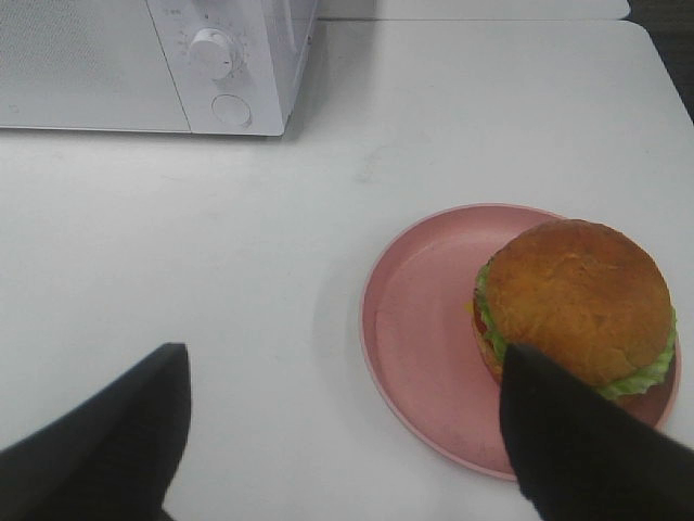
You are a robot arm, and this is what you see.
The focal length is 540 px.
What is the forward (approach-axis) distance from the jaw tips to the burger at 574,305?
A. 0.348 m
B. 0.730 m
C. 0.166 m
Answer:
C.
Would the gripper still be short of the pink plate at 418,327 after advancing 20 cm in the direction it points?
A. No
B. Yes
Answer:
B.
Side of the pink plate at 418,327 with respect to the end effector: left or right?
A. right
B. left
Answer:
A.
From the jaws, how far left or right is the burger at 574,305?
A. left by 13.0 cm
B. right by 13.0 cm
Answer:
B.
